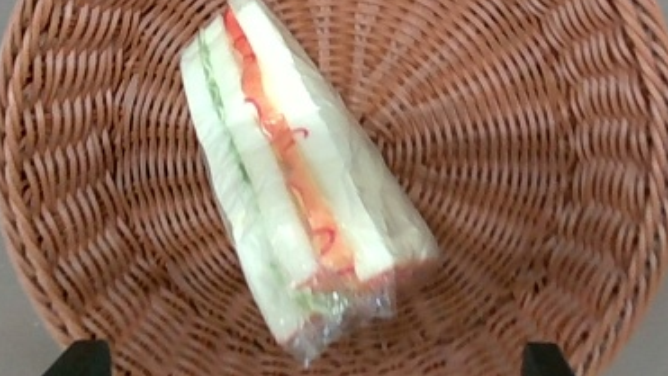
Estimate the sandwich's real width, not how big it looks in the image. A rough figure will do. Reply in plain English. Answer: Roughly 59 millimeters.
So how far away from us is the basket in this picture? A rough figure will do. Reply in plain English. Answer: I'd say 326 millimeters.
